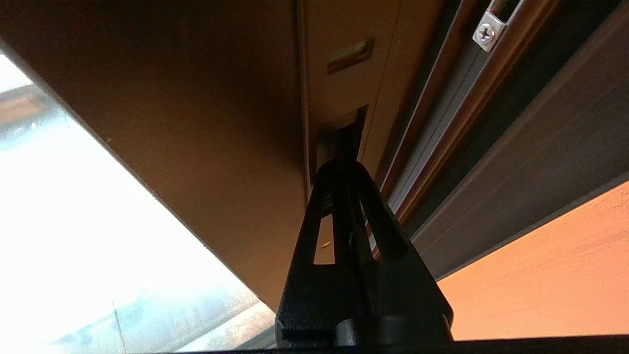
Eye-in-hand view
Input: Say the depth of the spot at pixel x=89, y=252.
[A] 117.6 cm [B] 515.6 cm [C] 246.2 cm
Output: A
Input: What distance is there between the spot at pixel x=45, y=280 and the spot at pixel x=86, y=292?
[A] 6.6 cm [B] 15.5 cm [C] 10.1 cm
Output: B
Input: What's the distance from my viewpoint to the spot at pixel x=95, y=259?
[A] 445.8 cm [B] 228.2 cm [C] 59.8 cm [D] 116.8 cm
Output: D
Input: What's the range from the camera to the spot at pixel x=85, y=252?
[A] 65.3 cm [B] 117.6 cm
Output: B
Input: Looking at this photo, is the spot at pixel x=45, y=280 farther from the camera than the spot at pixel x=40, y=165?
[A] Yes [B] No
Output: B
Input: what depth is the spot at pixel x=143, y=312 at
[A] 77.1 cm [B] 110.2 cm [C] 157.6 cm
Output: B
Input: Judging from the image, how far is the spot at pixel x=40, y=165 from the spot at pixel x=89, y=252?
[A] 103.9 cm [B] 221.1 cm [C] 22.9 cm [D] 48.8 cm
Output: D
Input: What's the camera's distance to the spot at pixel x=86, y=292?
[A] 524.2 cm [B] 241.8 cm [C] 111.5 cm
Output: C
